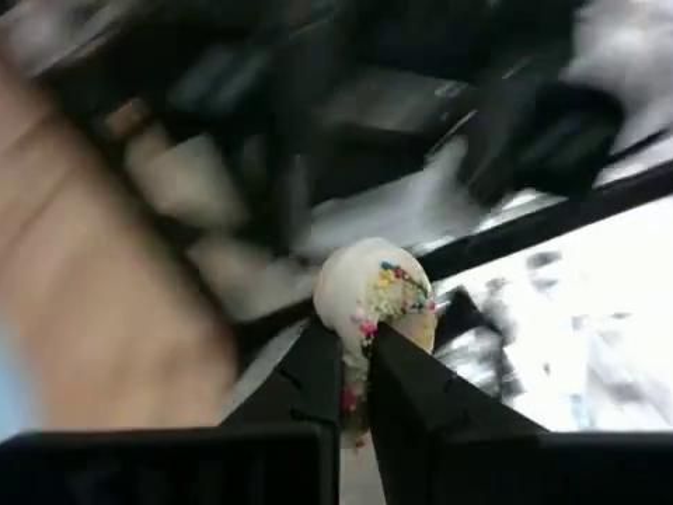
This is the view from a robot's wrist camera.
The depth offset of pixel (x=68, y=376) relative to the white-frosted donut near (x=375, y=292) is 19 centimeters.
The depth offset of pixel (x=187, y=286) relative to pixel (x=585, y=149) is 31 centimeters.
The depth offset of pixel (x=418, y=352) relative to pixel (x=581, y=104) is -10 centimeters.
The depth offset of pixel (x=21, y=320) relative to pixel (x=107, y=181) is -15 centimeters.
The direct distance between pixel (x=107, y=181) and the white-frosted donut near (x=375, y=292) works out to 40 centimeters.
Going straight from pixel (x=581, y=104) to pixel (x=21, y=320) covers 32 centimeters.
